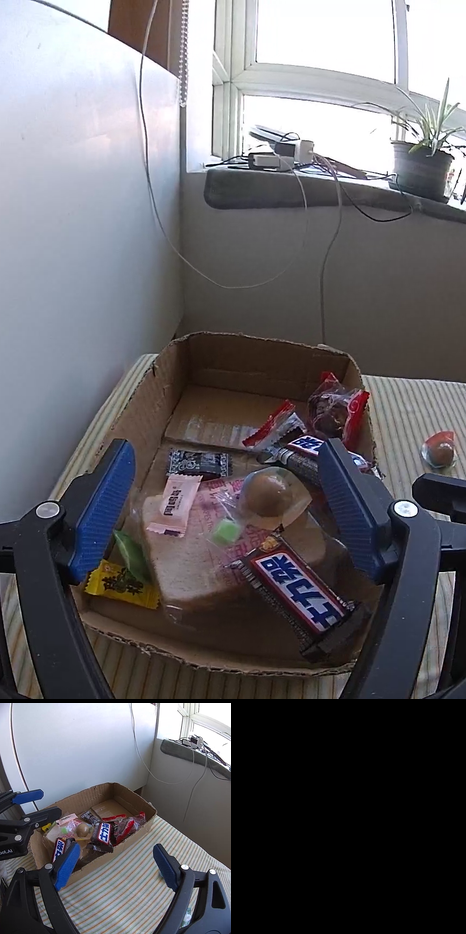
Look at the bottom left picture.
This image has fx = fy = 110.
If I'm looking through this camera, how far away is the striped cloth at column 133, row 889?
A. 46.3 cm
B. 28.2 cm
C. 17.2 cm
C.
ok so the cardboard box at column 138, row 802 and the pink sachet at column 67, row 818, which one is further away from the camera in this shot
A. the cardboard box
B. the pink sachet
A.
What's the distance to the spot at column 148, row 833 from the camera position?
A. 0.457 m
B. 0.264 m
B.
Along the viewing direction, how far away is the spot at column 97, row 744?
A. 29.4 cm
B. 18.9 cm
A.
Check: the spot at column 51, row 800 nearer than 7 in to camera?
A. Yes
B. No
B.
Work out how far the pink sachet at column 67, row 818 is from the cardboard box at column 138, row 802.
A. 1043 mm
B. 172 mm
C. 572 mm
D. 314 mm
B.
